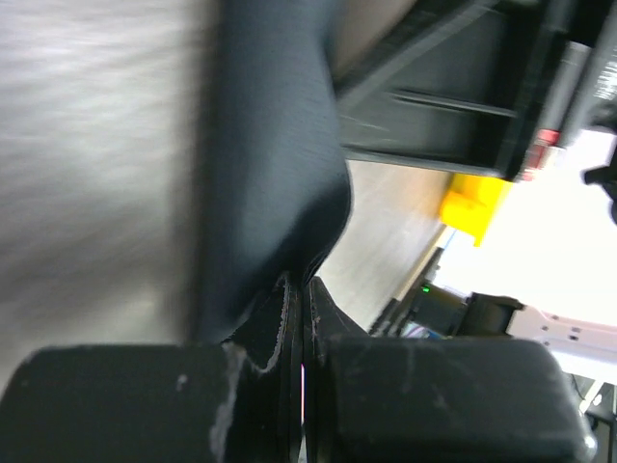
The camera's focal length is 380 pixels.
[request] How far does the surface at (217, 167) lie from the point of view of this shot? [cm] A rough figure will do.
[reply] 12 cm
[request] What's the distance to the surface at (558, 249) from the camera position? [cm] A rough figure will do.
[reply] 71 cm
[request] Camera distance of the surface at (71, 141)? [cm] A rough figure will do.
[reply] 8 cm
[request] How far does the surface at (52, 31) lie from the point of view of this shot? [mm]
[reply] 71 mm
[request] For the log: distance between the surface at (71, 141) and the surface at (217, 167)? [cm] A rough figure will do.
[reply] 4 cm
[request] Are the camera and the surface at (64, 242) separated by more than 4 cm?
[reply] Yes
